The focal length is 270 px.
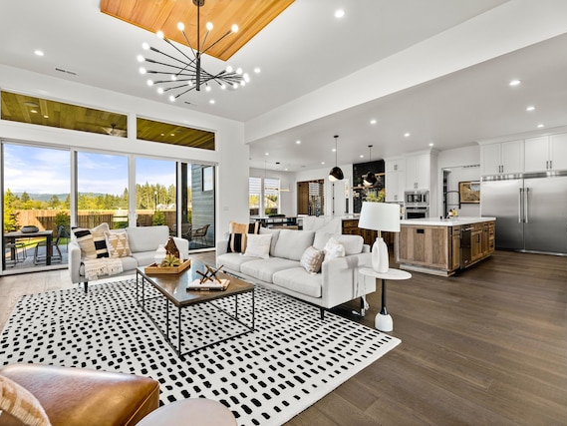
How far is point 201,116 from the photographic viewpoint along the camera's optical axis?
6.26 m

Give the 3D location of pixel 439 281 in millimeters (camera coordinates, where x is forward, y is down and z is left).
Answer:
(4437, 1083, -2453)

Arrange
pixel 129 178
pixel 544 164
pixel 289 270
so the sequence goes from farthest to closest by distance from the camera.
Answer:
pixel 544 164 → pixel 129 178 → pixel 289 270

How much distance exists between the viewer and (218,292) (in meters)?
2.42

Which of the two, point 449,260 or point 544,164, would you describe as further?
point 544,164

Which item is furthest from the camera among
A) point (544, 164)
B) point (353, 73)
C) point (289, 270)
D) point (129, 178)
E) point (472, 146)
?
point (472, 146)

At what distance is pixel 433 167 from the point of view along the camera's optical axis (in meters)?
8.53

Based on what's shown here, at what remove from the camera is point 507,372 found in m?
2.04

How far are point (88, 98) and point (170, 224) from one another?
2873 millimetres

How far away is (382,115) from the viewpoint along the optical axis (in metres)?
5.34

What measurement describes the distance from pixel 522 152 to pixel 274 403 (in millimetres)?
8307

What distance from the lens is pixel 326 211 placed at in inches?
474

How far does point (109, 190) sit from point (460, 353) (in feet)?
19.4

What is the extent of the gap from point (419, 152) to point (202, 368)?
862cm

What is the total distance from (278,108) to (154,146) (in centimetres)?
274

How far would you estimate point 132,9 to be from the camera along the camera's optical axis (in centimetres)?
290

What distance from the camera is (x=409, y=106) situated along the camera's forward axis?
16.1ft

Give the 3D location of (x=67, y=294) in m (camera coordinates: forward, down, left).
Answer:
(3.43, 1.07, 2.83)

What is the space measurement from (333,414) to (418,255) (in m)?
4.14

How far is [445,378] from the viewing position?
1949mm

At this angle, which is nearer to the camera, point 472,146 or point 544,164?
point 544,164

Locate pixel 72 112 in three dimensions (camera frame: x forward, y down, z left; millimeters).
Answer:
(4758, -1824, 3833)

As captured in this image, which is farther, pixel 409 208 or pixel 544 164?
pixel 409 208
